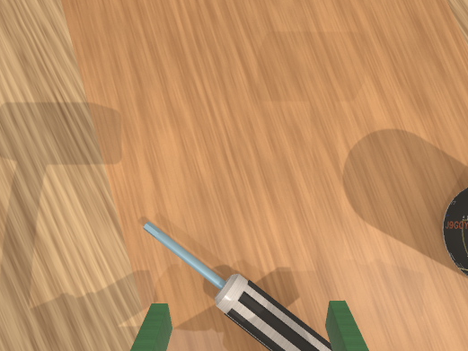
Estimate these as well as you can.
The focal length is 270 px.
In the left-right direction, the screwdriver is displaced from the claw by 0.008 m right.
Measured at the fingertips, my distance to the spot at x=198, y=41 is 0.180 m.
Compared with the jaws, the spot at x=151, y=16 is off to the left.
